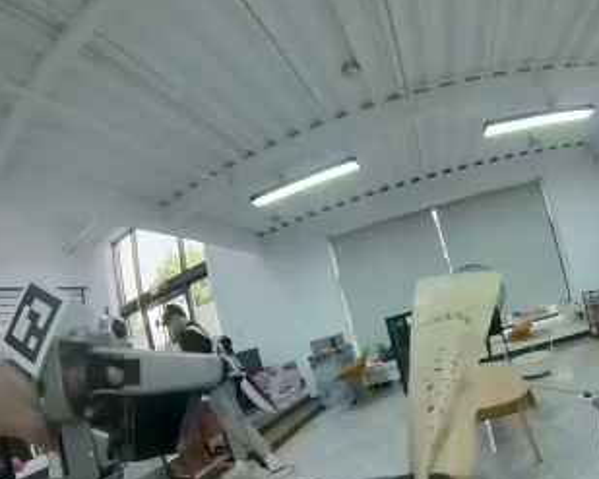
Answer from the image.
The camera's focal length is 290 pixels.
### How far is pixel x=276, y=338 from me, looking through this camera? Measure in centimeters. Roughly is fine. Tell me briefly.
Pixel x=276, y=338 lies at roughly 511 cm from the camera.

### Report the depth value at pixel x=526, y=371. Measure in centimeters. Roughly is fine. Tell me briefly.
The range from the camera to pixel x=526, y=371 is 221 cm.

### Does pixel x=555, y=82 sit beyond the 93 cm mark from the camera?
Yep.

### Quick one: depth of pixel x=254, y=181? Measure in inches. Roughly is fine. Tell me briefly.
Relative to the camera, pixel x=254, y=181 sits at a depth of 135 in.

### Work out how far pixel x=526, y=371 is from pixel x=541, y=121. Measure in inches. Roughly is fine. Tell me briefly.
Measured point to point, pixel x=526, y=371 and pixel x=541, y=121 are 107 in apart.

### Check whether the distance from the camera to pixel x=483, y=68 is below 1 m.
Nope.

